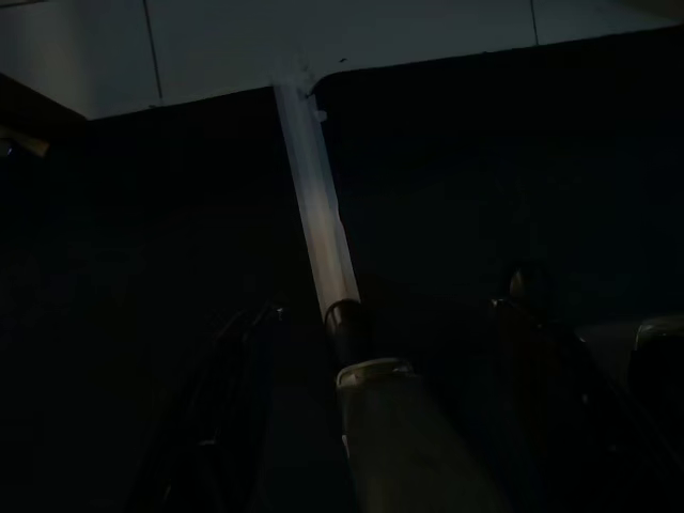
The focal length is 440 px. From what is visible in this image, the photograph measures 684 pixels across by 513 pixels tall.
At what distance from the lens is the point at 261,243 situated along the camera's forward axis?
24.71 inches

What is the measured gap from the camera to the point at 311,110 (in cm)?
63.1

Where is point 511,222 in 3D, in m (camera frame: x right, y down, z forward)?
(0.245, -0.046, 0.637)

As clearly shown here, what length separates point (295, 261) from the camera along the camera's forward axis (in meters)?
0.633

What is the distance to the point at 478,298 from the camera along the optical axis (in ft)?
2.105

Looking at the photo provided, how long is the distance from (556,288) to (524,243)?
0.085 m

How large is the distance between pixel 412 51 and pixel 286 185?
10.72 inches

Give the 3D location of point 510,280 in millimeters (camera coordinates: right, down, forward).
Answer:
(246, 41, 642)

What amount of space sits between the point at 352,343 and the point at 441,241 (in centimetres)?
20.1

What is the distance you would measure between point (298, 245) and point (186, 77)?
298 millimetres

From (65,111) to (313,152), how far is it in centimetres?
33.5

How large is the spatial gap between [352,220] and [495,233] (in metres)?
0.215

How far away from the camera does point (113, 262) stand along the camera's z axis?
2.035 feet

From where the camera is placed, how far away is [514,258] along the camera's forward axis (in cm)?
64.2

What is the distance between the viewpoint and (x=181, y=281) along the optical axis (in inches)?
24.66

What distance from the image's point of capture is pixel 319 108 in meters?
0.632

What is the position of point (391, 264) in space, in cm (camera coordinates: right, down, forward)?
(6.7, 1.6, 63.5)

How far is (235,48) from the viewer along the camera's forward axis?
631mm
